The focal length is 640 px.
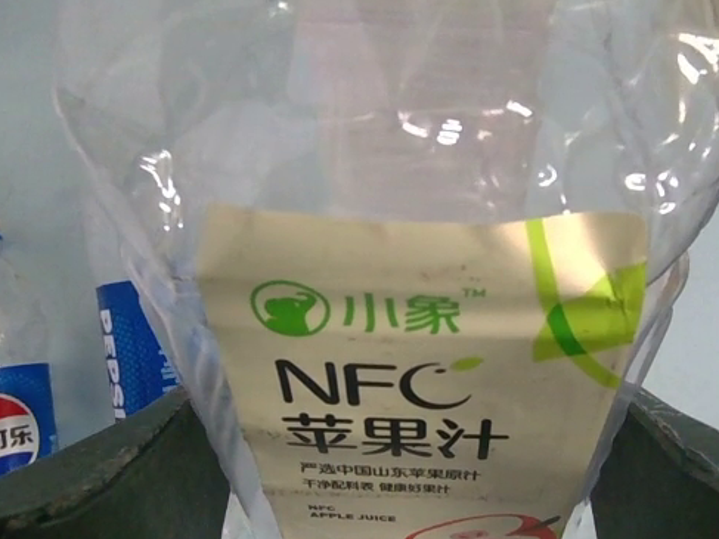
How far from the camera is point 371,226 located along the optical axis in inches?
2.92

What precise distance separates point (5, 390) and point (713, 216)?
37.1cm

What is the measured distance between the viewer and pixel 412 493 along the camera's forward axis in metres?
0.102

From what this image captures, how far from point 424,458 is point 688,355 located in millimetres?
231

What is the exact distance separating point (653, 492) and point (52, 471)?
84 mm

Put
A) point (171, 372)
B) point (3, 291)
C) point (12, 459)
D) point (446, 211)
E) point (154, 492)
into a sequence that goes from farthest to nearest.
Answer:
point (3, 291) → point (12, 459) → point (171, 372) → point (154, 492) → point (446, 211)

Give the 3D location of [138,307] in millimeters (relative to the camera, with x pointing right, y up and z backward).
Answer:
(-104, -19, -312)

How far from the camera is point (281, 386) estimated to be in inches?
3.54

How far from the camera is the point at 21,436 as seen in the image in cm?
35.6

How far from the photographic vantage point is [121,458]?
90 millimetres

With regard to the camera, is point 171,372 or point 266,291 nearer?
point 266,291

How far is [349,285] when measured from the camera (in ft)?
0.257

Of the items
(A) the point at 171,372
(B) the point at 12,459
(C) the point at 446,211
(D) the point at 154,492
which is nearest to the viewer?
(C) the point at 446,211

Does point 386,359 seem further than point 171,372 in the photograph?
No

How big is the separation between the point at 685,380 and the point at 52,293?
0.353m

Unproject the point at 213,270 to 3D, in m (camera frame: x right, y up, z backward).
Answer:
(-0.017, 0.000, -0.079)

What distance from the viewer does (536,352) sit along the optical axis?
0.080m

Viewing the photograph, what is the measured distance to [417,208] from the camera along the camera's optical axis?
0.074 m

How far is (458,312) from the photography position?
7.9cm

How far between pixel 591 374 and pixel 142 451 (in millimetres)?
64

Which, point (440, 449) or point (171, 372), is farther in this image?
point (171, 372)

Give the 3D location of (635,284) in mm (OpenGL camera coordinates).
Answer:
(33, -2, -73)

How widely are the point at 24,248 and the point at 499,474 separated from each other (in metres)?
0.382
